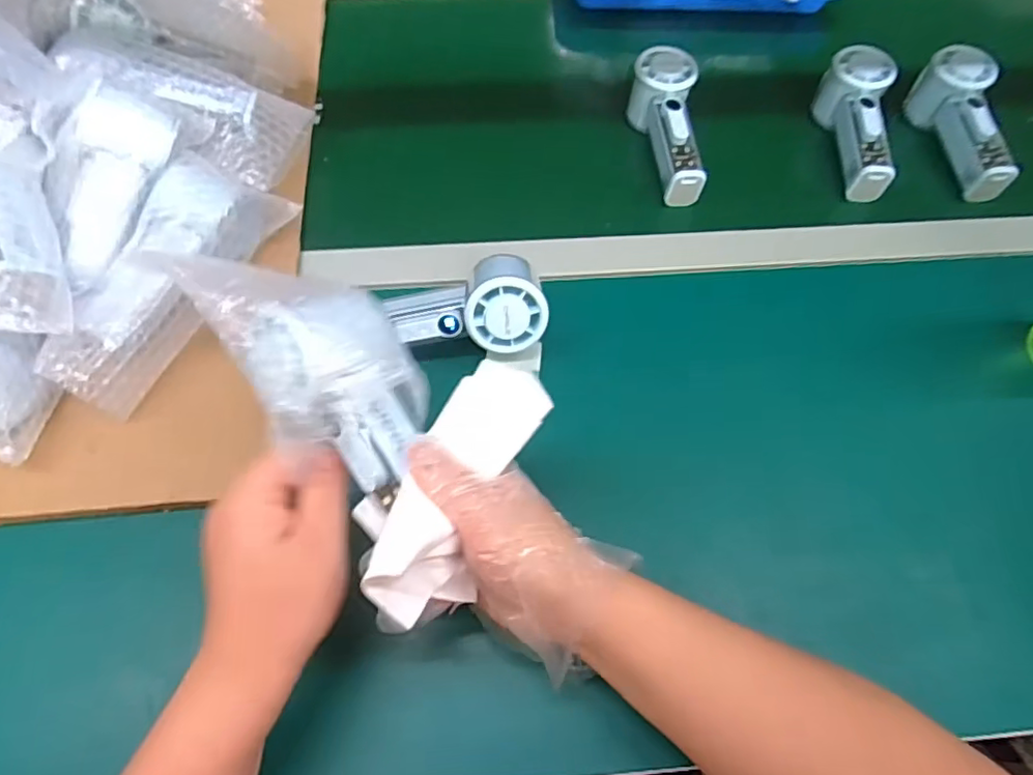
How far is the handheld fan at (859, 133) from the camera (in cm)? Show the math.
Edges: (857, 44), (854, 203)
Real size ~ 15.0 cm
Size in the image = sqrt((857 - 854)**2 + (203 - 44)**2) = 159 px
Focal length ~ 620 px
Distance = focal length * real size / size in the image = 620 * 15.0 / 159 = 58.5 cm
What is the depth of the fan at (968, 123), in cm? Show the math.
Edges: (930, 59), (1015, 179)
Real size ~ 14.2 cm
Size in the image = sqrt((1015 - 930)**2 + (179 - 59)**2) = 147 px
Distance = focal length * real size / size in the image = 620 * 14.2 / 147 = 59.9 cm
